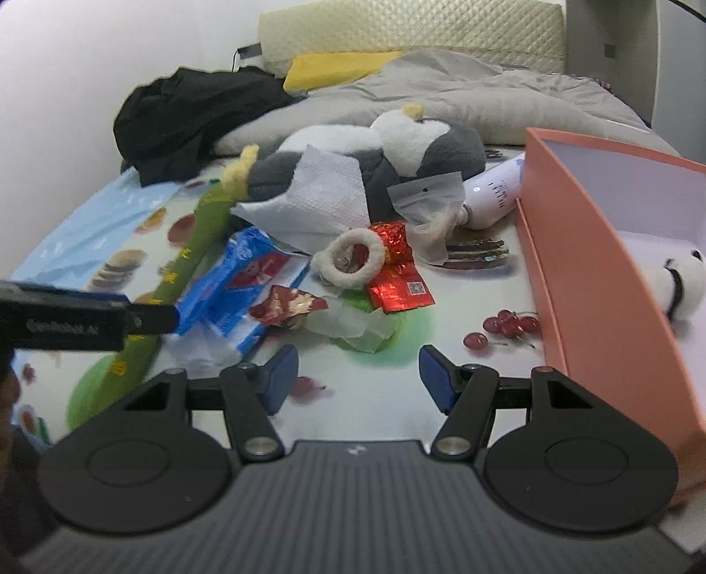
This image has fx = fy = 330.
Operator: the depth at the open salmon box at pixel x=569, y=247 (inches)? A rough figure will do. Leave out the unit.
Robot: 7
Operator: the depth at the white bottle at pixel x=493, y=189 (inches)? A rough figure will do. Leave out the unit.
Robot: 13
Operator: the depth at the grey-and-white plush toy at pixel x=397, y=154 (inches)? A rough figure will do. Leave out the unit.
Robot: 14
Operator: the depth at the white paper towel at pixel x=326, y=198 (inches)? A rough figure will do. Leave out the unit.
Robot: 12
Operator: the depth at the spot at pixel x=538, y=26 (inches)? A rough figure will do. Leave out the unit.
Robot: 49
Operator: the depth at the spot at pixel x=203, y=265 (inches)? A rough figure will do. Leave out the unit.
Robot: 13
